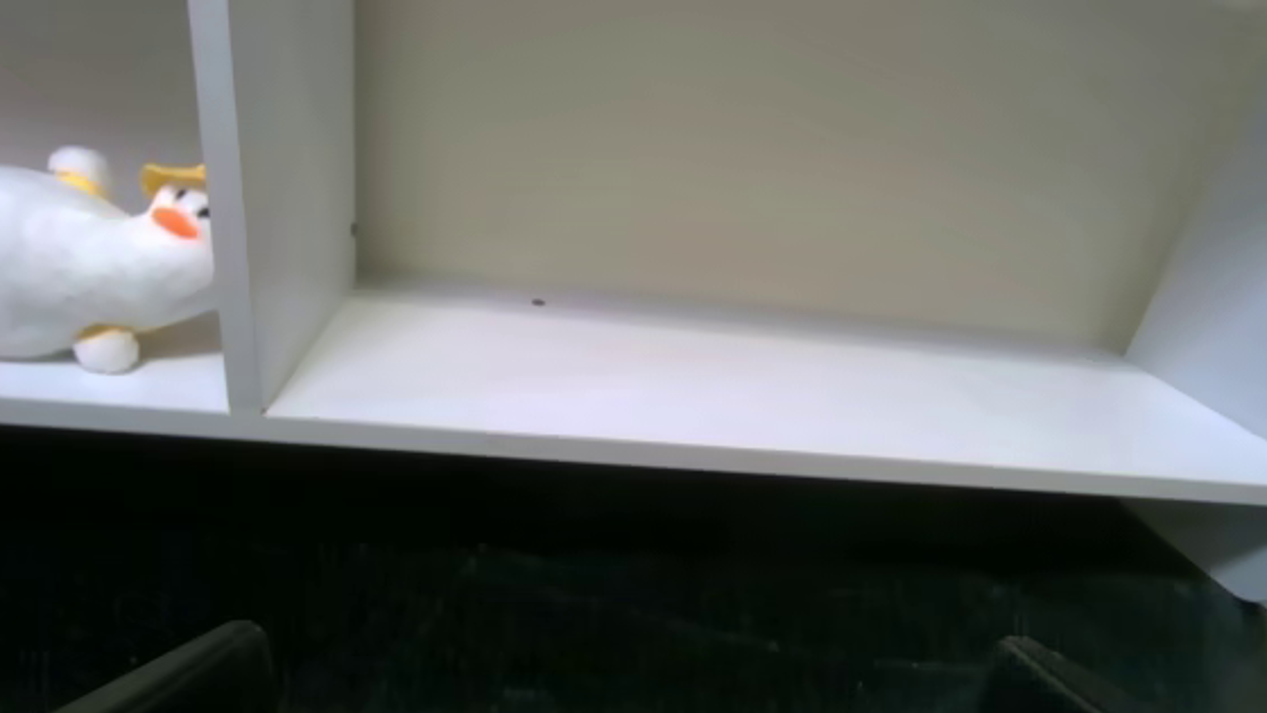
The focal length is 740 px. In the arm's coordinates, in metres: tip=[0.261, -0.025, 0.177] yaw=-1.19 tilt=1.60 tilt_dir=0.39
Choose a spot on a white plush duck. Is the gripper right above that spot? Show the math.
White plush duck: pixel (53, 259)
Going straight down, the gripper lands: below the image
Gap right in the image ≈ -0.230 m
Gap up in the image ≈ 0.207 m
Image right, in the arm's axes = (cos(yaw), sin(yaw)) = (cos(-1.19), sin(-1.19)) = (0.372, -0.928)
Image up, in the arm's axes = (-sin(yaw), cos(yaw)) = (0.928, 0.372)
Move = gap right · image right + gap up · image up = -0.230 · (0.372, -0.928) + 0.207 · (0.928, 0.372) = (0.107, 0.290) m
New position = tip + move = (0.261, -0.025) + (0.107, 0.290) = (0.368, 0.265) m
Distance to move = √(0.107² + 0.290²) = 0.309 m
Lined up (within 0.02 m)? 0.309 ≥ 0.02, so no
